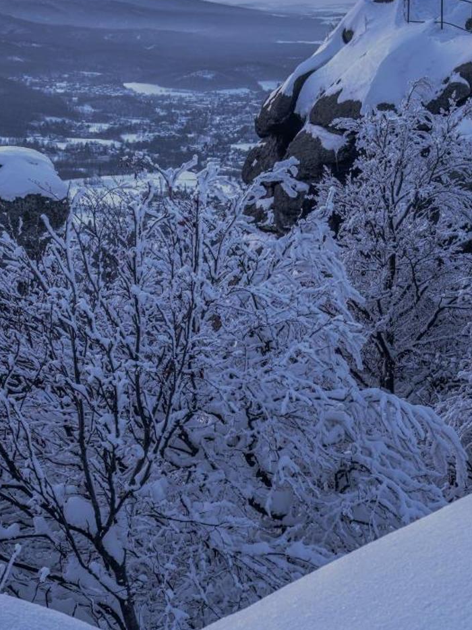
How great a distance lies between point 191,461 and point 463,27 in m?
26.8

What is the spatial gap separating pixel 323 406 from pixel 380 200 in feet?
33.2

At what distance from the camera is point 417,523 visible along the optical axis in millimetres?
3925

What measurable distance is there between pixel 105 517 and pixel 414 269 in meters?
11.6

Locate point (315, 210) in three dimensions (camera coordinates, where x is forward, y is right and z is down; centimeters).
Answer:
(1278, 137, -177)

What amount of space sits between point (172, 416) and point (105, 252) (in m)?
2.97

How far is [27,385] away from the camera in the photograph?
857 centimetres

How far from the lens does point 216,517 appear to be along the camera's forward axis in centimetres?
766

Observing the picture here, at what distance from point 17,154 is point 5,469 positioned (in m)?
16.0

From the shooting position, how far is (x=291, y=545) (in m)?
7.79

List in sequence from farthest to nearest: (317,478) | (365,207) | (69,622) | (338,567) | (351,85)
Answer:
(351,85) → (365,207) → (317,478) → (69,622) → (338,567)

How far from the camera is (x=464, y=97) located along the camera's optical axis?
2474 cm

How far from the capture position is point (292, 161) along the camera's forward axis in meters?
11.7

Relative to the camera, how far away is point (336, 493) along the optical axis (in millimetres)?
8744

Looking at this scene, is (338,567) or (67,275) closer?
(338,567)

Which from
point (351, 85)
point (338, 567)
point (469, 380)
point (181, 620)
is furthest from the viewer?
point (351, 85)

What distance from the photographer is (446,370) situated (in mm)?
17086

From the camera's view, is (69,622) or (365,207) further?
(365,207)

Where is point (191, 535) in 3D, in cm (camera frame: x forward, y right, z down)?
(805, -49, 244)

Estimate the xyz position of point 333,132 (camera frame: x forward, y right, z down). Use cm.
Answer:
(2516, 330, -609)

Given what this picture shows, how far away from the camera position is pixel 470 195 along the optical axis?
1768 centimetres

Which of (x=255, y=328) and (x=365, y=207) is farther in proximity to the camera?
(x=365, y=207)

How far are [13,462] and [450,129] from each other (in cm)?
1440
